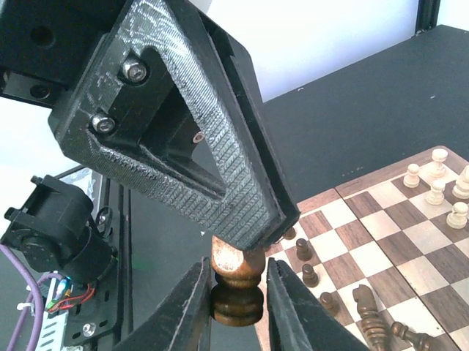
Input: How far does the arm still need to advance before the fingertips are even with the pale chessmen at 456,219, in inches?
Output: 6.2 inches
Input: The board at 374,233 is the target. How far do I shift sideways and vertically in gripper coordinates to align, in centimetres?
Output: 14.2 centimetres right, 11.1 centimetres down
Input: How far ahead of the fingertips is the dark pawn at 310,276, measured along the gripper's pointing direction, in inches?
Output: 5.1 inches
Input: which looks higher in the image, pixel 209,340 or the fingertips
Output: the fingertips
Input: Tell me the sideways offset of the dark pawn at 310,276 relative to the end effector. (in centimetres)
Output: 6.9 centimetres right
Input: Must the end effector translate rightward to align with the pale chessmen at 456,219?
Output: yes
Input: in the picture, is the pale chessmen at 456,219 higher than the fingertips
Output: yes
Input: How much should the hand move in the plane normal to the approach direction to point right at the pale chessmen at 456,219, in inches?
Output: 8.2 inches right, 3.3 inches down
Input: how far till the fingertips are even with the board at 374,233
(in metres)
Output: 0.171 metres
